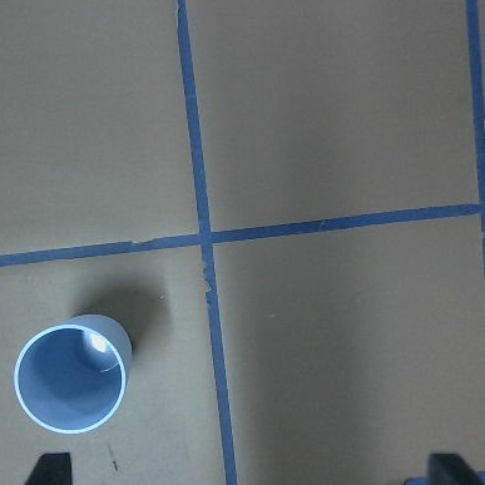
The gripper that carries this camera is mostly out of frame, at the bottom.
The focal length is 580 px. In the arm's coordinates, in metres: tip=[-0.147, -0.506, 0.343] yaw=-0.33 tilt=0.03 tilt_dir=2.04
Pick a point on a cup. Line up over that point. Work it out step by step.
Cup: pixel (73, 366)
Going straight down, the gripper lands at: (224, 291)
Error right in the picture ≈ -0.132 m
Error up in the picture ≈ -0.062 m
Picture right, in the arm's axes = (cos(yaw), sin(yaw)) = (cos(-0.33), sin(-0.33)) = (0.946, -0.324)
Picture up, in the arm's axes = (-sin(yaw), cos(yaw)) = (0.324, 0.946)
Move = error right * picture right + error up * picture up = -0.132 * (0.946, -0.324) + (-0.062) * (0.324, 0.946) = (-0.145, -0.016) m
New position = tip + move = (-0.147, -0.506) + (-0.145, -0.016) = (-0.292, -0.522) m
Length of the move = sqrt((-0.145)^2 + (-0.016)^2) = 0.146 m
Lined up to begin with (within 0.02 m)? 0.146 >= 0.02, so no
